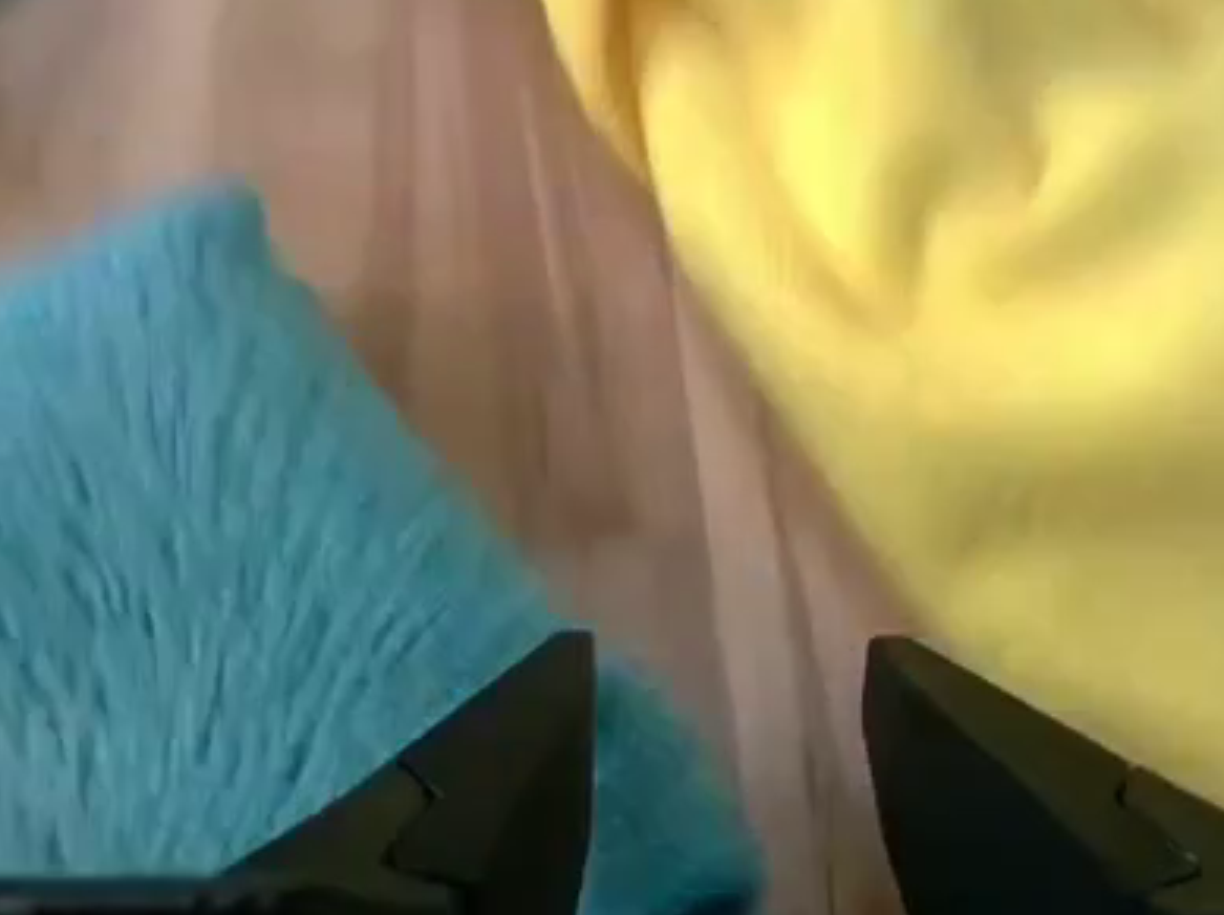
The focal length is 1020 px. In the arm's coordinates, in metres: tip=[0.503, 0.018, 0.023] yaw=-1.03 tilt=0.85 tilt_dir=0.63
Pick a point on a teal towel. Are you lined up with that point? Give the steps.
Teal towel: at (114, 564)
Spot straight below the gripper: (756, 752)
Error right in the image ≈ -0.078 m
Error up in the image ≈ 0.019 m
Image right, in the arm's axes = (cos(yaw), sin(yaw)) = (cos(-1.03), sin(-1.03)) = (0.515, -0.857)
Image up, in the arm's axes = (-sin(yaw), cos(yaw)) = (0.857, 0.515)
Move = error right * image right + error up * image up = -0.078 * (0.515, -0.857) + 0.019 * (0.857, 0.515) = (-0.024, 0.077) m
New position = tip + move = (0.503, 0.018) + (-0.024, 0.077) = (0.479, 0.095) m
Length of the move = sqrt((-0.024)^2 + 0.077^2) = 0.081 m
Lined up (within 0.02 m)? 0.081 >= 0.02, so no
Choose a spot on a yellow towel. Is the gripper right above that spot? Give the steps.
Yellow towel: at (1121, 344)
Spot straight below the gripper: (756, 752)
Error right in the image ≈ 0.049 m
Error up in the image ≈ 0.045 m
Image right, in the arm's axes = (cos(yaw), sin(yaw)) = (cos(-1.03), sin(-1.03)) = (0.515, -0.857)
Image up, in the arm's axes = (-sin(yaw), cos(yaw)) = (0.857, 0.515)
Move = error right * image right + error up * image up = 0.049 * (0.515, -0.857) + 0.045 * (0.857, 0.515) = (0.064, -0.019) m
New position = tip + move = (0.503, 0.018) + (0.064, -0.019) = (0.567, -0.001) m
Length of the move = sqrt(0.064^2 + (-0.019)^2) = 0.067 m
Lined up (within 0.02 m)? 0.067 >= 0.02, so no
